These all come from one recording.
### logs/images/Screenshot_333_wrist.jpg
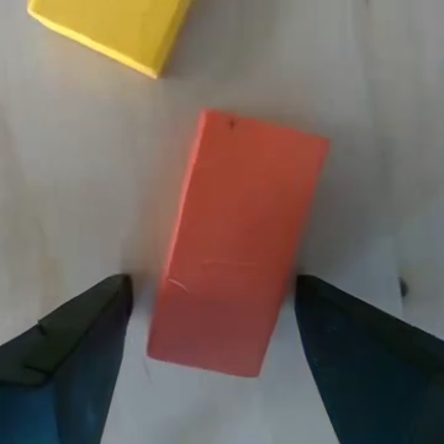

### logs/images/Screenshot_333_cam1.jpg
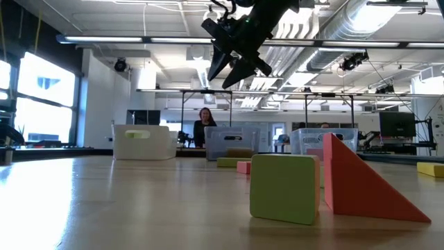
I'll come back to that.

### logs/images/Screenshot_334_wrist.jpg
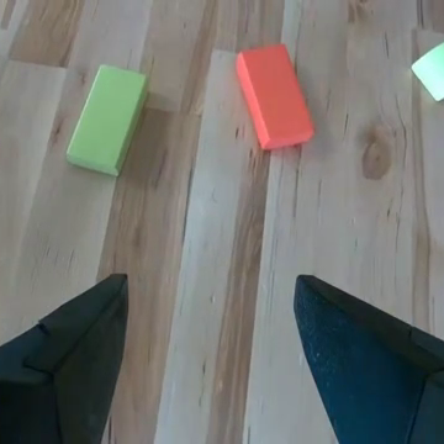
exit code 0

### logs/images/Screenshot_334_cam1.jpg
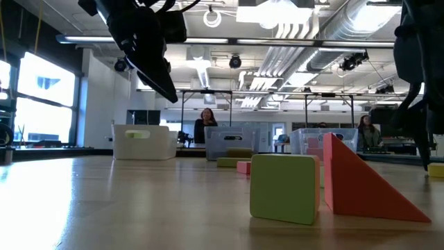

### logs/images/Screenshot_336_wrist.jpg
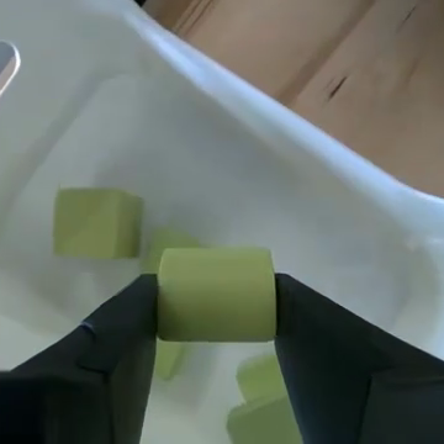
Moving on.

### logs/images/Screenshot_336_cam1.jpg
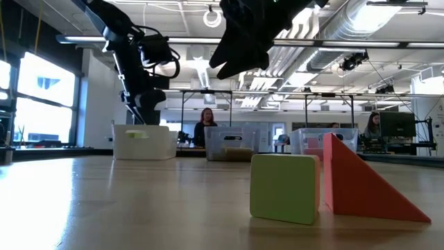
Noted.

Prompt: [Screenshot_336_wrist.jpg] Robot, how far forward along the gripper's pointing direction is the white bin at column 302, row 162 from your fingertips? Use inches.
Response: 2.9 inches

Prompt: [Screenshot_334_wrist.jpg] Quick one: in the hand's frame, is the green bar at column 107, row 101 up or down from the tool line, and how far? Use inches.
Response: 1.7 inches up

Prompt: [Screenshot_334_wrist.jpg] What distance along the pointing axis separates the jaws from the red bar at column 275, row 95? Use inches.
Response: 5.9 inches

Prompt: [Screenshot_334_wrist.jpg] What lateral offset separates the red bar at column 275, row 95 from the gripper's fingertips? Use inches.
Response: 1.7 inches right

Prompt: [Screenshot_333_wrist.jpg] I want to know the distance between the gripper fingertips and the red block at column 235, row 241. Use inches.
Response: 1.0 inches

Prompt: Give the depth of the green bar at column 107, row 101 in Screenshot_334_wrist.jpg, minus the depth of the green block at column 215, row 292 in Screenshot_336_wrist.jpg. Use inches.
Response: 5.3 inches

